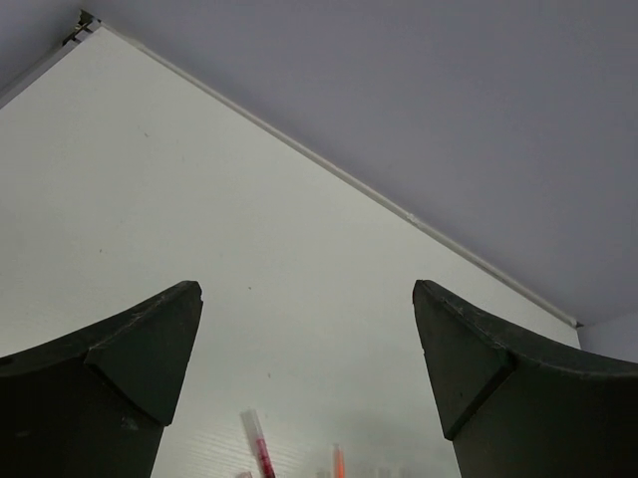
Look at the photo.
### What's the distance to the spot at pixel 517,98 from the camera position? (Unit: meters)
0.54

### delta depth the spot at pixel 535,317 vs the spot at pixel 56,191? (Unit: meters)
0.42

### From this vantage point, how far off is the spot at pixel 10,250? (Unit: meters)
0.36

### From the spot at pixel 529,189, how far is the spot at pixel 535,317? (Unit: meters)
0.32

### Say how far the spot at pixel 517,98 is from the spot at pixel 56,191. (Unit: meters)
0.59

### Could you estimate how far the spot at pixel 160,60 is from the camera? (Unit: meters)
0.58

